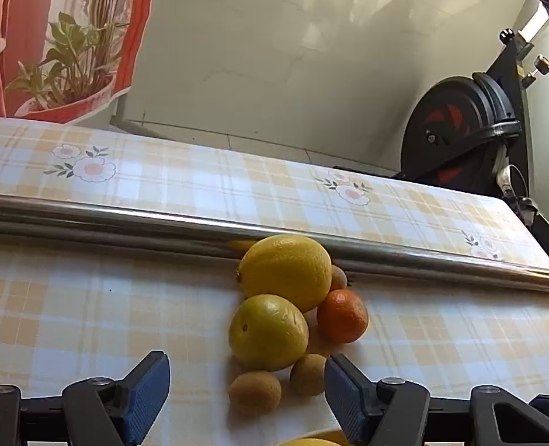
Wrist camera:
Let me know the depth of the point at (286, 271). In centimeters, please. 27.4
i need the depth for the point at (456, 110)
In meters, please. 1.238
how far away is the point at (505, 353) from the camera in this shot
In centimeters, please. 34.9
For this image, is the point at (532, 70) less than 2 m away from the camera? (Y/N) Y
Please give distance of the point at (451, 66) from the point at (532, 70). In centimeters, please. 49.2
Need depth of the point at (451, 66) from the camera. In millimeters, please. 1480
